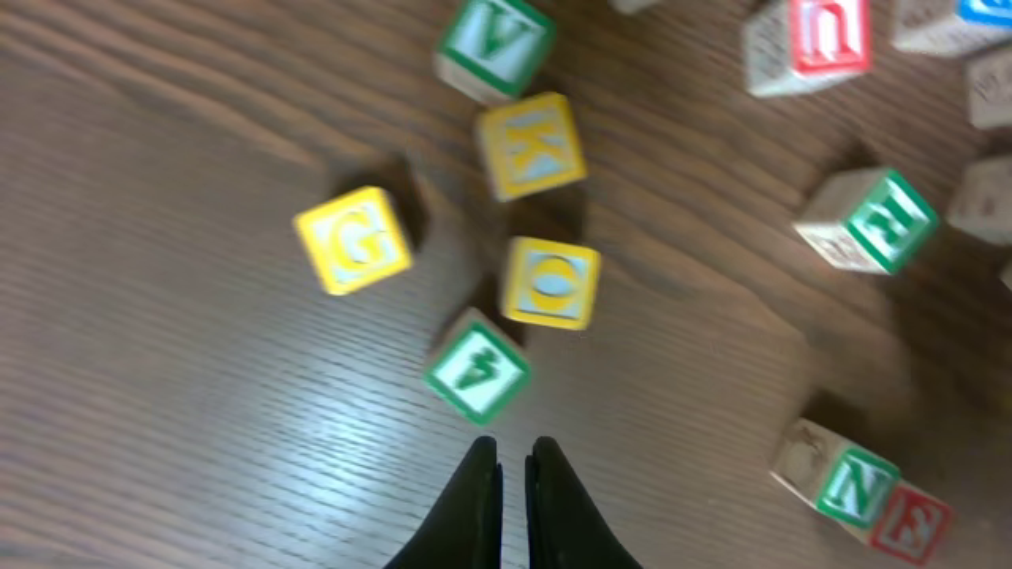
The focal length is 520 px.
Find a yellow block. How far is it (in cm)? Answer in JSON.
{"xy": [350, 229], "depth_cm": 17.5}
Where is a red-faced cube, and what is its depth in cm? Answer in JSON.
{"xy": [807, 33], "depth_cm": 18.5}
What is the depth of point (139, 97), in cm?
19.1
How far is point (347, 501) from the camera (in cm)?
21.7
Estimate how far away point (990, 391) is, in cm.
24.3
